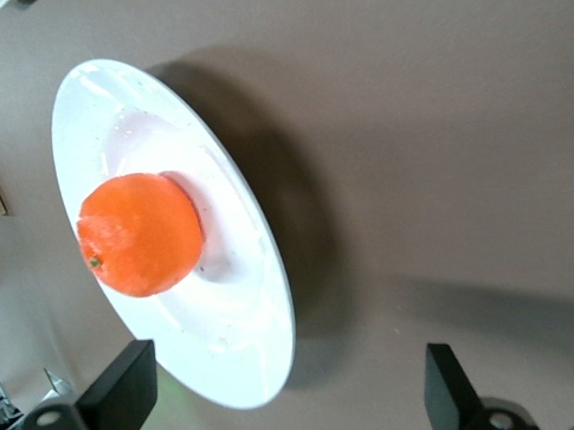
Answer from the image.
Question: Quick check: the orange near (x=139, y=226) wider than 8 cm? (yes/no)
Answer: no

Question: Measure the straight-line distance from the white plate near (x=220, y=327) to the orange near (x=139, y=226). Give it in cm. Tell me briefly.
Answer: I'd say 9.1 cm.

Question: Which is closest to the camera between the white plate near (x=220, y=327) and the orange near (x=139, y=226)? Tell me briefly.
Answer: That would be the orange.

